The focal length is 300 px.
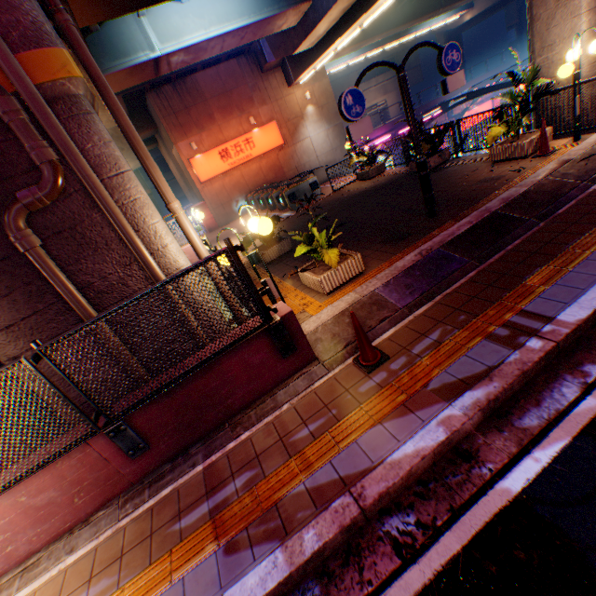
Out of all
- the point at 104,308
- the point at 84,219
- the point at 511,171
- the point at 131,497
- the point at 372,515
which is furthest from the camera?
the point at 511,171

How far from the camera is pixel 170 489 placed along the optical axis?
3756 millimetres

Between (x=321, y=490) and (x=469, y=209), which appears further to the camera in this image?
(x=469, y=209)

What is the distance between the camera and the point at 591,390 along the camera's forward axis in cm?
294

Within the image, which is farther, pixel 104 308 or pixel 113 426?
pixel 104 308

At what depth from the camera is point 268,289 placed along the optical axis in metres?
4.72

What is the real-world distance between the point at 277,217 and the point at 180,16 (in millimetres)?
9593

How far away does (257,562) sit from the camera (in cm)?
267

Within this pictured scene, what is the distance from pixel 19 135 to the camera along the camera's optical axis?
3557 millimetres

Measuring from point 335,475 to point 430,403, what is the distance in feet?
4.21

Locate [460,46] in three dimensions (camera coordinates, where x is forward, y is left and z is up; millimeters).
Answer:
(40531, -22102, 34262)

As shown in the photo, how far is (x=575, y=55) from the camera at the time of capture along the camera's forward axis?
6.97 m

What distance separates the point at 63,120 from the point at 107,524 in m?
5.17

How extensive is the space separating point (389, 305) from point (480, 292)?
1.33 metres

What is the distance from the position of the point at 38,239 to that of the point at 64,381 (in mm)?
2234

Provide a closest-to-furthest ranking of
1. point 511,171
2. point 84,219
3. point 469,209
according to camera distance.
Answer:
point 84,219 → point 469,209 → point 511,171

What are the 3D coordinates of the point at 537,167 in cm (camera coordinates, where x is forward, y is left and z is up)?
(717, -577, 315)

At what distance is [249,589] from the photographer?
252 cm

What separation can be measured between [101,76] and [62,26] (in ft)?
2.05

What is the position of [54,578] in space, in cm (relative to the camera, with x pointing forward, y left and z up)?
(336, 275, -317)

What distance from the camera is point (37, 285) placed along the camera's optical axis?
4.24 m

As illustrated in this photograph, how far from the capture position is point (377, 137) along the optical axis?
96.0ft

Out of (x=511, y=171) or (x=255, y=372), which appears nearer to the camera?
(x=255, y=372)
